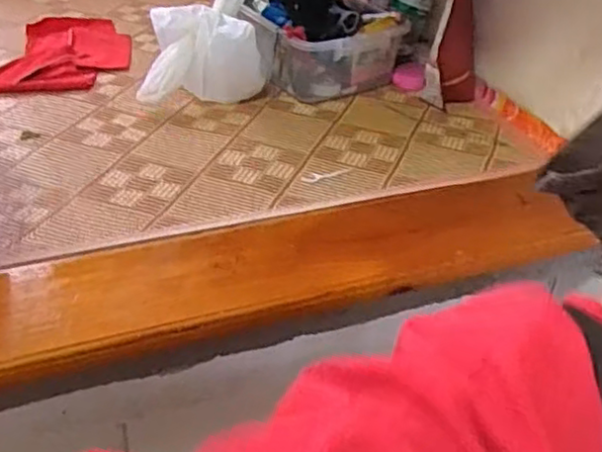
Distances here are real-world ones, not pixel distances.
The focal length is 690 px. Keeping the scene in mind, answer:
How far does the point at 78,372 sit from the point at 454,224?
0.421 meters

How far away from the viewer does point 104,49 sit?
3.542 feet

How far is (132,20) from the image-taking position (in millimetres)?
1186

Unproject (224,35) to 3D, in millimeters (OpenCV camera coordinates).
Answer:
(-103, -257, 903)

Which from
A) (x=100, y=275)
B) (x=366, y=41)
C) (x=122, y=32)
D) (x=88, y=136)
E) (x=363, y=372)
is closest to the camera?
(x=363, y=372)

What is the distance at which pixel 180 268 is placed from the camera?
0.666 meters

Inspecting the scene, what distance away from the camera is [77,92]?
3.195ft

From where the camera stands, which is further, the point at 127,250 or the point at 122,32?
the point at 122,32

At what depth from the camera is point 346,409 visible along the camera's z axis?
27.2 centimetres

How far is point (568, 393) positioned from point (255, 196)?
1.810 feet

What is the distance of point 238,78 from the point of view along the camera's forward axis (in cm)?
93.5

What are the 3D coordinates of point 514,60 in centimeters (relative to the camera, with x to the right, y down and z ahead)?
(29.9, -23.2, 96.0)

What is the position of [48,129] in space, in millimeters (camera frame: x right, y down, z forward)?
(-333, -128, 886)

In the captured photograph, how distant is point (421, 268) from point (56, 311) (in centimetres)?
35.7

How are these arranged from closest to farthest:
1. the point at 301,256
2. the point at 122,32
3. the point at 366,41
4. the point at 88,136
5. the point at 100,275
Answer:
the point at 100,275, the point at 301,256, the point at 88,136, the point at 366,41, the point at 122,32

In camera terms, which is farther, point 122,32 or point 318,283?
point 122,32

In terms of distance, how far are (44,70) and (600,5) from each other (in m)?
0.762

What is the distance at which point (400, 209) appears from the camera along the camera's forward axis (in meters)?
0.799

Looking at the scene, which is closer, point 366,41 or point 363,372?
point 363,372

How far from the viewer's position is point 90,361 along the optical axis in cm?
60.5

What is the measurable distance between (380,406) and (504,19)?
819mm

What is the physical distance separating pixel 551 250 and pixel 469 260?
93 millimetres

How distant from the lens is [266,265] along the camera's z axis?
689 mm
